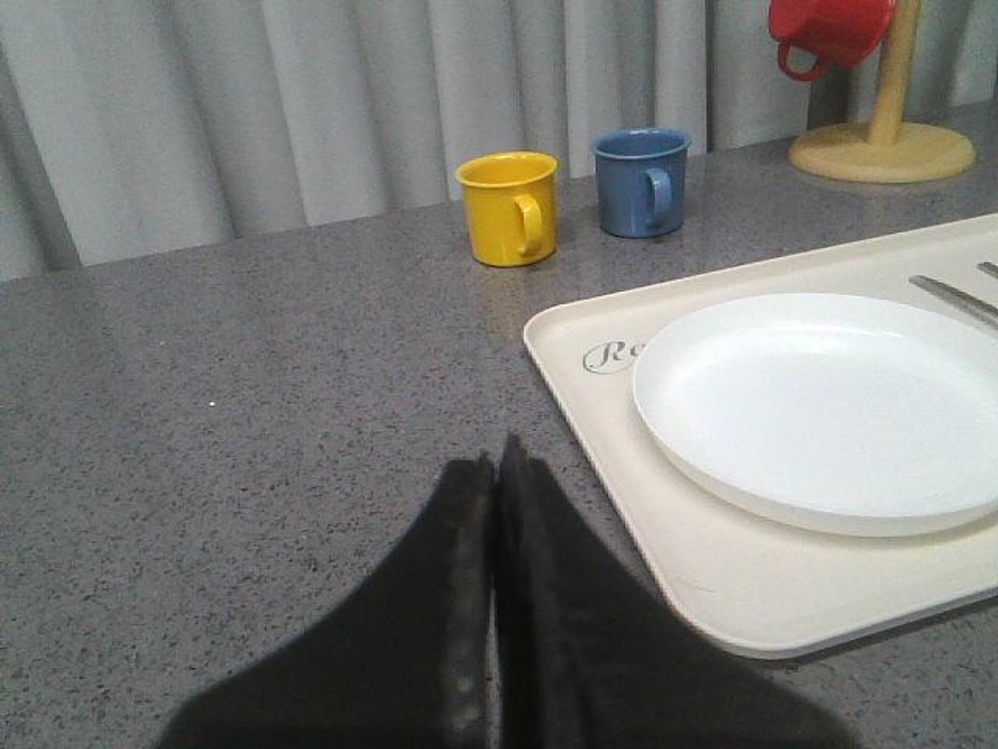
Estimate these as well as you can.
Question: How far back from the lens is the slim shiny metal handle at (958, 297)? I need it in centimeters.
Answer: Roughly 47.3cm.

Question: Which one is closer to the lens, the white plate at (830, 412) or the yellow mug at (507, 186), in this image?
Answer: The white plate.

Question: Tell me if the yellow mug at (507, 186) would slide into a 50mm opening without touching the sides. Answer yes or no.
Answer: No.

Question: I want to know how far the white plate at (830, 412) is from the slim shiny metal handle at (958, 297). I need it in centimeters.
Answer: Roughly 15.8cm.

